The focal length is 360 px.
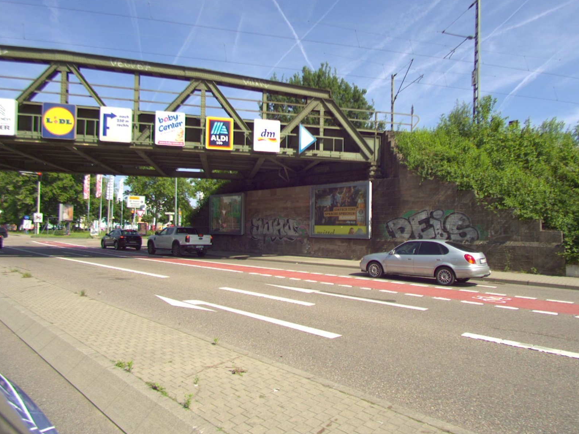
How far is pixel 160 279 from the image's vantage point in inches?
464

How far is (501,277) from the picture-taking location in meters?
10.3

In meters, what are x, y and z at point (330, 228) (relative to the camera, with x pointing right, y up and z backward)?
(2.22, -0.59, -19.61)

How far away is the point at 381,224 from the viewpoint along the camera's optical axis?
17.7 m

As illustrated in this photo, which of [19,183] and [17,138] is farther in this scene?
[19,183]

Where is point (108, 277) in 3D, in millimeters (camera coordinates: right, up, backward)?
(-5795, -1895, -11989)

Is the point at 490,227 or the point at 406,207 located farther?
the point at 406,207

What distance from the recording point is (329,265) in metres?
17.7

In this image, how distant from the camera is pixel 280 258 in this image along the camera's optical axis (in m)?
21.9

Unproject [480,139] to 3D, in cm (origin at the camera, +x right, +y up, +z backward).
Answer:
(948, 375, -1760)

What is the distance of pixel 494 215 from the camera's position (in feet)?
46.7

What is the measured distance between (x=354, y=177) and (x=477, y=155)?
6558mm

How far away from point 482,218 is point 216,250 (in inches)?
722

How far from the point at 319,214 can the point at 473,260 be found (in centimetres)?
1058

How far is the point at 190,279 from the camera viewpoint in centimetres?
1214

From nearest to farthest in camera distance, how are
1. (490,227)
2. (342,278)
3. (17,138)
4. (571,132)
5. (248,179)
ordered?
(342,278)
(490,227)
(17,138)
(571,132)
(248,179)

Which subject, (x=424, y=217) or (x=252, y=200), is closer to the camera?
(x=424, y=217)

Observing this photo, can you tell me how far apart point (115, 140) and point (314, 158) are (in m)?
9.04

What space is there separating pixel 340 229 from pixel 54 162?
17.3 metres

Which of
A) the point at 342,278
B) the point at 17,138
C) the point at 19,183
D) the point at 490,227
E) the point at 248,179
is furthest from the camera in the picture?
the point at 19,183

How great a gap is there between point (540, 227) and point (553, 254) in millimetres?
1020

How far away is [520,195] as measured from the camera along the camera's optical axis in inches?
556

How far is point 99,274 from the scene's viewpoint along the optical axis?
12.8 meters
